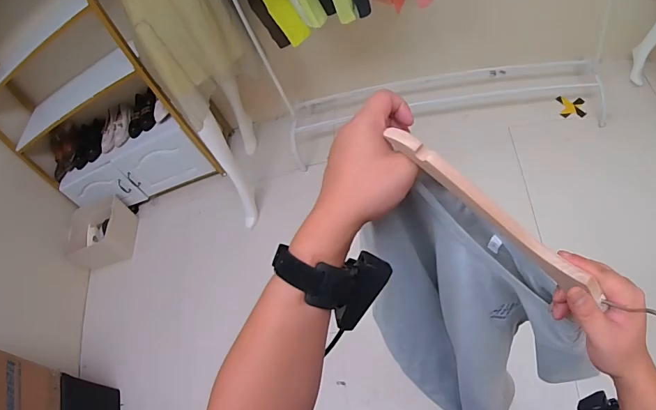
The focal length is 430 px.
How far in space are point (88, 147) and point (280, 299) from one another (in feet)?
6.885

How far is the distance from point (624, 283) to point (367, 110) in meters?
0.260

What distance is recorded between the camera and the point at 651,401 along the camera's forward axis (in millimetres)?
265

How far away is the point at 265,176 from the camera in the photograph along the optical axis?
213.7cm

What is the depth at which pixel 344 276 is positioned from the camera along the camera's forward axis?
0.359 metres

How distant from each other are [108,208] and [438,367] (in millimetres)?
2015

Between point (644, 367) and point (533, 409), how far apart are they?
40.35 inches

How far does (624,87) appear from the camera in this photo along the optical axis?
1.648 m

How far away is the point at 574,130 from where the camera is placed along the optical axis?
161.4 cm

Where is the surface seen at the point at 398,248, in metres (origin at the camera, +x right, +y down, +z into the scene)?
(0.075, 0.046, 0.449)

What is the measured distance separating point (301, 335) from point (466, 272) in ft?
0.595

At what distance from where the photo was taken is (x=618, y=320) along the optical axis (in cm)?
27.9

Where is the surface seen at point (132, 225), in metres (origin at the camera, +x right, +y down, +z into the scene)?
(-1.050, 0.066, 2.108)

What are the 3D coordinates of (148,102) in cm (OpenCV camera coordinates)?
(-91.4, -51.6, 195.6)

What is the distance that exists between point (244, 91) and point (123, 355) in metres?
1.321

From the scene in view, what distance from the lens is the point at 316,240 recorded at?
34.0cm

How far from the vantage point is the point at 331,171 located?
1.170 ft

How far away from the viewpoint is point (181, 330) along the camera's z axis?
5.852 feet
